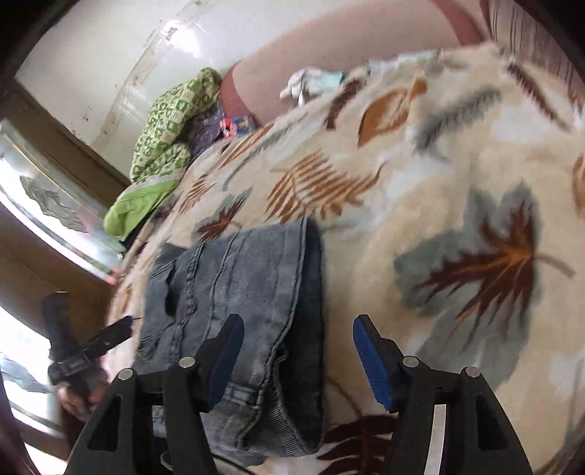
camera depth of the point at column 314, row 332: 6 in
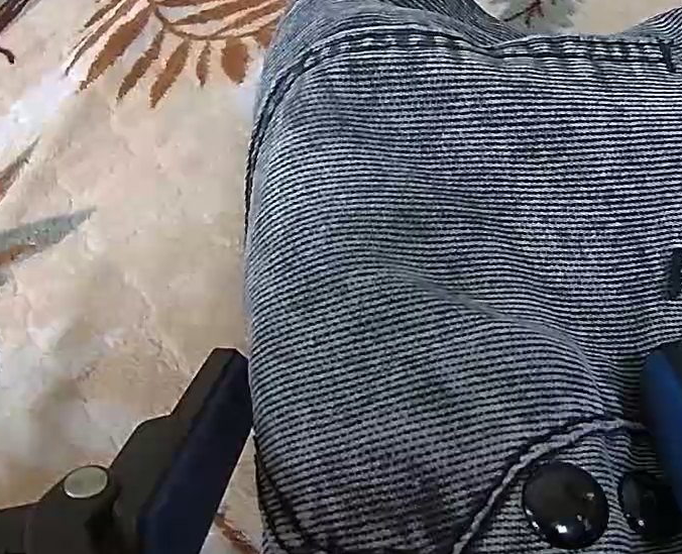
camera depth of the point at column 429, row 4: 6 in
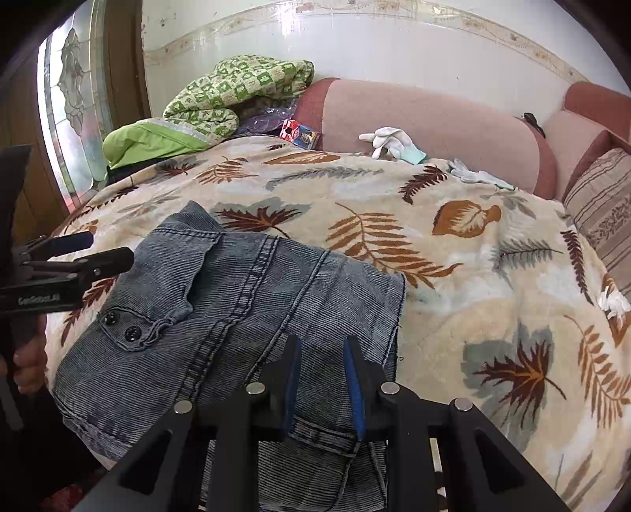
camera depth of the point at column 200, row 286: 6 in
